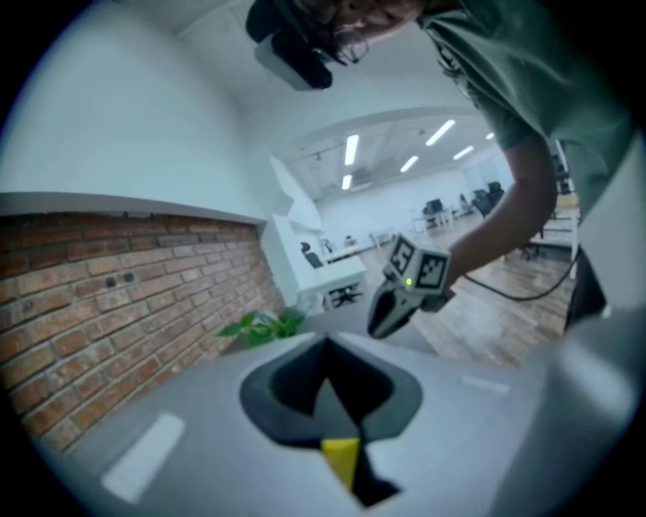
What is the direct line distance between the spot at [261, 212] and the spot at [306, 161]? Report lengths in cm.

263.3 centimeters

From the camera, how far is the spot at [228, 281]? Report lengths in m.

0.772 meters

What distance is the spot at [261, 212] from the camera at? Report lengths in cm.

119.8 centimeters

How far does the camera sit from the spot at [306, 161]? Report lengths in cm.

309.2 centimeters

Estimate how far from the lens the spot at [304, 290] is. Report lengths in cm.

121.7 centimeters

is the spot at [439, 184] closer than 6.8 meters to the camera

yes

